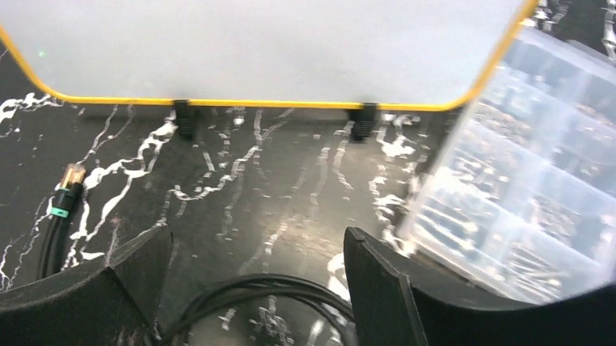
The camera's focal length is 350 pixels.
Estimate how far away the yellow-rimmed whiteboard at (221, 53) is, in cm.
24.8
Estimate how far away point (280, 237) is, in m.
0.282
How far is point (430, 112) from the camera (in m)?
0.309
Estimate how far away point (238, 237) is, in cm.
28.2
